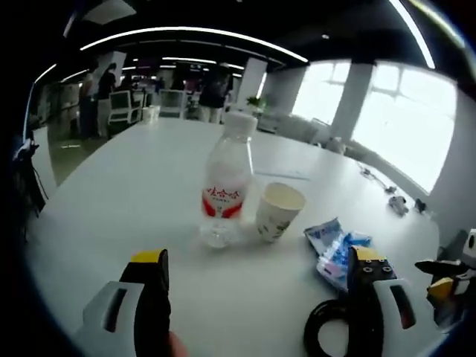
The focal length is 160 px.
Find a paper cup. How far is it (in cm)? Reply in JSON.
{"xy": [278, 211], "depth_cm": 20.3}
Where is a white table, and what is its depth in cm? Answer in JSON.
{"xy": [134, 185], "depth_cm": 26.0}
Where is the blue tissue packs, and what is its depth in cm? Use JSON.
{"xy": [335, 249], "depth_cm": 23.3}
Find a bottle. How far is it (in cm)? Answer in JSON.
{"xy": [224, 185], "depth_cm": 15.6}
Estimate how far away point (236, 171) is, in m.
0.158
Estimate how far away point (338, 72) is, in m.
2.517
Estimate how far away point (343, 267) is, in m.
0.175
